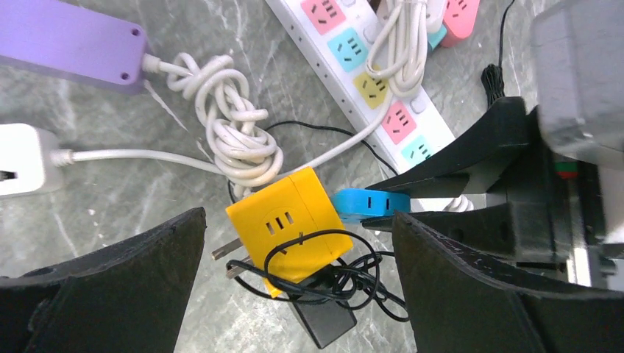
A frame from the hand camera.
Excluding the object nearer the right edge of the view, which one remains, the white power strip seen at (x=332, y=27) or the small white adapter seen at (x=31, y=176)?
the small white adapter

Which edge should a side-to-side scan start from, right or left, if the white power strip seen at (x=332, y=27) is meant to come after the small white adapter seen at (x=31, y=176)?
left

